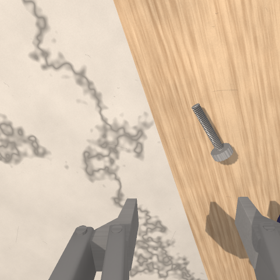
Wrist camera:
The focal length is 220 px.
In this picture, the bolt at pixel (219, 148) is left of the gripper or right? I'd say right.
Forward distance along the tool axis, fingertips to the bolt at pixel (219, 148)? Close to 8.1 centimeters.
